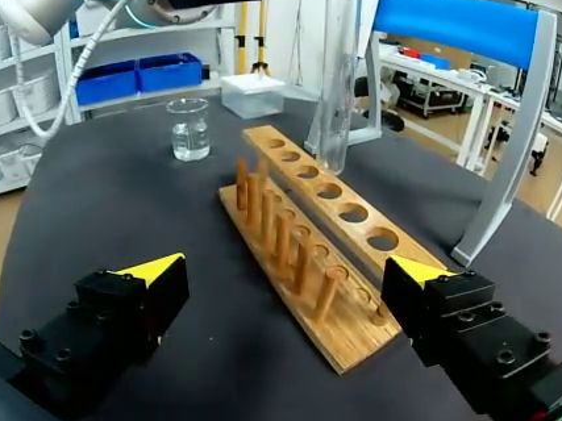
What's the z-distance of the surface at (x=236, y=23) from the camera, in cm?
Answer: 146.6cm
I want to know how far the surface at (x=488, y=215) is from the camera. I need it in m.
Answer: 0.221m
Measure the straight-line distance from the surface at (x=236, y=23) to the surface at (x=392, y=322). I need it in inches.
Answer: 72.5in
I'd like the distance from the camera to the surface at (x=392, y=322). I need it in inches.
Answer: 7.6in
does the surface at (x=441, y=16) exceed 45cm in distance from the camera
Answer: no
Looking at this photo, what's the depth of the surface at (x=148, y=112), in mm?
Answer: 577mm
